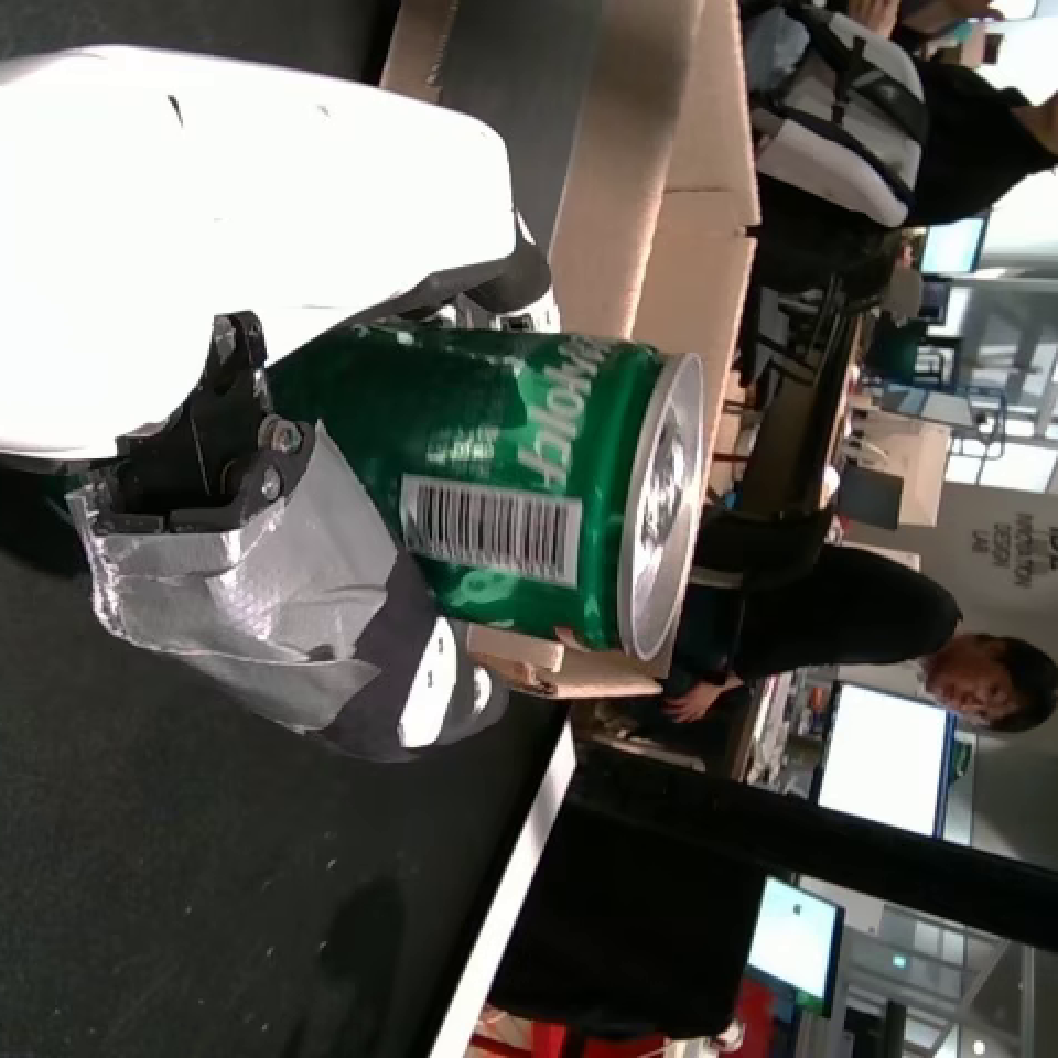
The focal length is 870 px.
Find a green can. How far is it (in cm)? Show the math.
Position in the image: (530, 461)
Edge pixels: (453, 616), (504, 334)
Size in the image = sqrt((504 - 453)^2 + (616 - 334)^2) = 287 px
Actual size: about 4.8 cm
Depth = focal length * actual size / size in the image = 870 * 4.8 / 287 = 14.6 cm
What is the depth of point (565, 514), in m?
0.132
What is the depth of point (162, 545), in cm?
10.9
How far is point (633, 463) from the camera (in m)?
0.128
